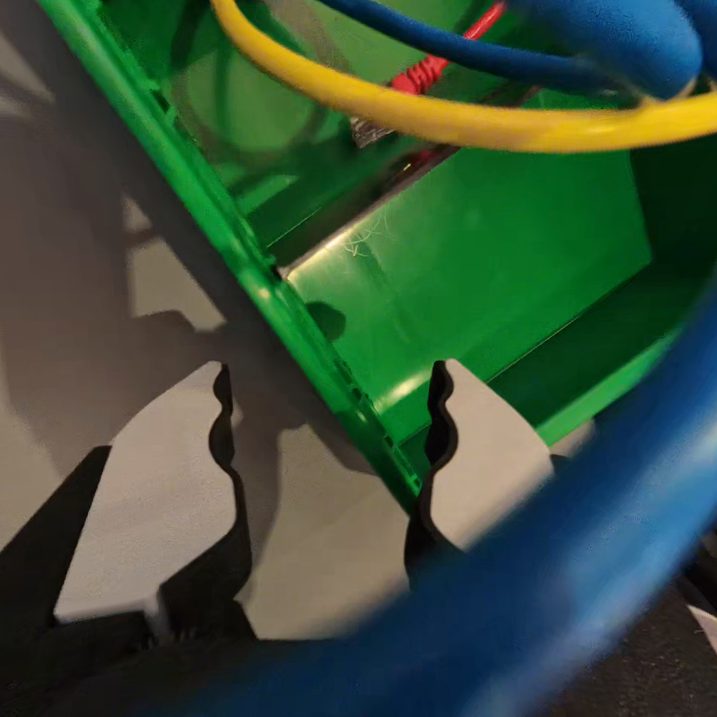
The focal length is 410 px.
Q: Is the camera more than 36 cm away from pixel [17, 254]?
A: no
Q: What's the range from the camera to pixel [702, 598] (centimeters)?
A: approx. 60.1 cm
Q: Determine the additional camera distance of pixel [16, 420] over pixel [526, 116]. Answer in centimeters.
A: approx. 9.5 cm
